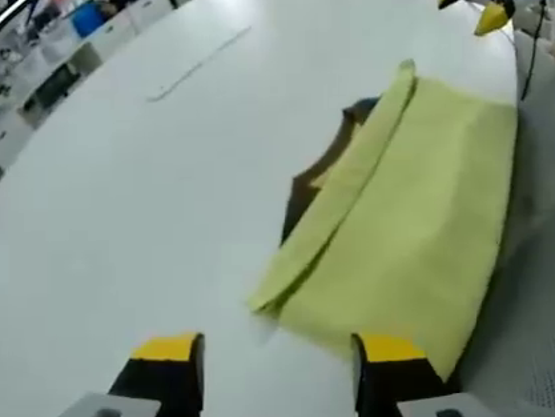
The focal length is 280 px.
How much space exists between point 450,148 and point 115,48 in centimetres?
244.3

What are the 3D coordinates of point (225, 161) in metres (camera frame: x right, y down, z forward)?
(-0.063, -0.057, 0.340)

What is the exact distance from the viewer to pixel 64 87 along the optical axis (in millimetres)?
2173

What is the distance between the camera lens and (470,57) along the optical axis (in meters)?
0.35

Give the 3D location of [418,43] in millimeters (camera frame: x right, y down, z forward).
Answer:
(251, -296, 396)

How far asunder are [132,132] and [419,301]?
493 millimetres

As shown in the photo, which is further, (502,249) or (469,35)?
(469,35)

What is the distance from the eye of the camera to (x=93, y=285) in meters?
0.29

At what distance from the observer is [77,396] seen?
0.717 feet

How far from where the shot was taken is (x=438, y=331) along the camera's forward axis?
0.17 m

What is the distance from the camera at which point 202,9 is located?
2.583 feet

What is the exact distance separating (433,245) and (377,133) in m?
0.14

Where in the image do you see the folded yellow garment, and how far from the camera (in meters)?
(410, 223), 0.230 meters

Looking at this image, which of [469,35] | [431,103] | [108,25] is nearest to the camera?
[431,103]

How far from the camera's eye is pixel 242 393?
200mm

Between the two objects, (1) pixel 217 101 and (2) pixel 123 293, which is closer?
(2) pixel 123 293

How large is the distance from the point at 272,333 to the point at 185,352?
152mm

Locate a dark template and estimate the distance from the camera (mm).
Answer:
(306,176), 295 mm

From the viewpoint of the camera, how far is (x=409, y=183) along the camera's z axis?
25.4 cm
